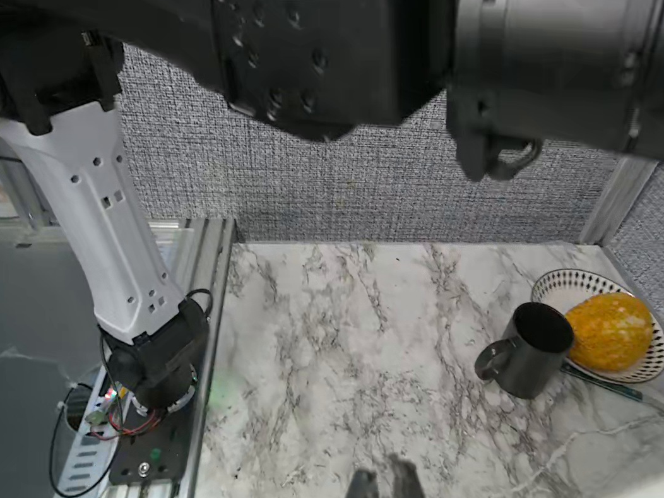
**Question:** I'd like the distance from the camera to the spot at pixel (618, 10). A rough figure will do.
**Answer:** about 9 cm

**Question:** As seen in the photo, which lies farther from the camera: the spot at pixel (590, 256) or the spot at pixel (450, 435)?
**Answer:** the spot at pixel (590, 256)

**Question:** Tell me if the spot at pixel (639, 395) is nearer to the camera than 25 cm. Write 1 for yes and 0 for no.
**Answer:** 0

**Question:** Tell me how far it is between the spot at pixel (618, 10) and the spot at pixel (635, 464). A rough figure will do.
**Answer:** about 60 cm

